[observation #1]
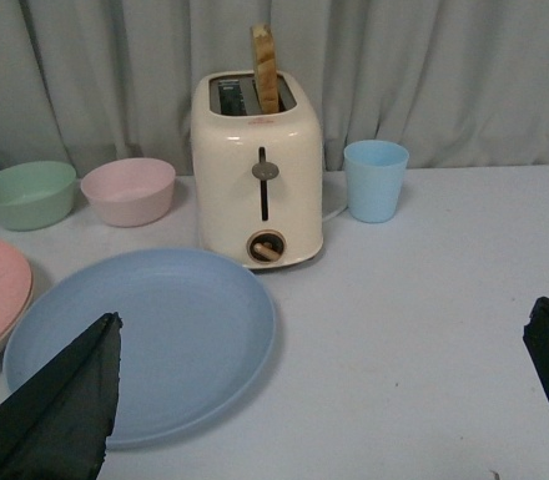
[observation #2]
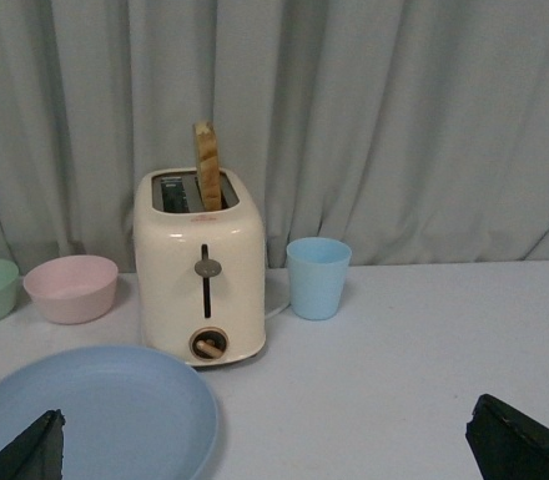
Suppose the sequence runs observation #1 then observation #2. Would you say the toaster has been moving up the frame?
No
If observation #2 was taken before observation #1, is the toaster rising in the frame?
Yes
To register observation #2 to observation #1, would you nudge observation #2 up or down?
Up
